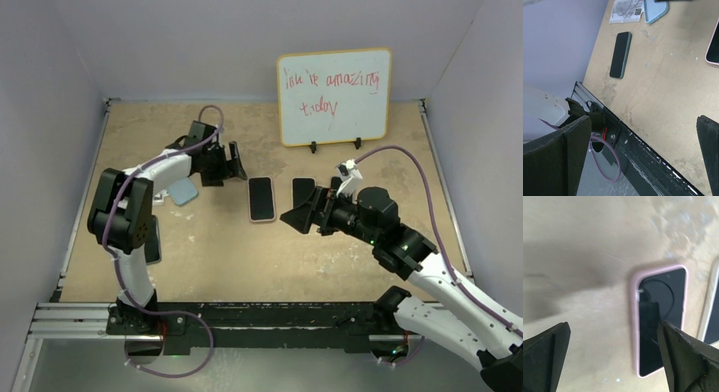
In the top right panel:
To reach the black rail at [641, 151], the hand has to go left.
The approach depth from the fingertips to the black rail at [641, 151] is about 10.1 cm.
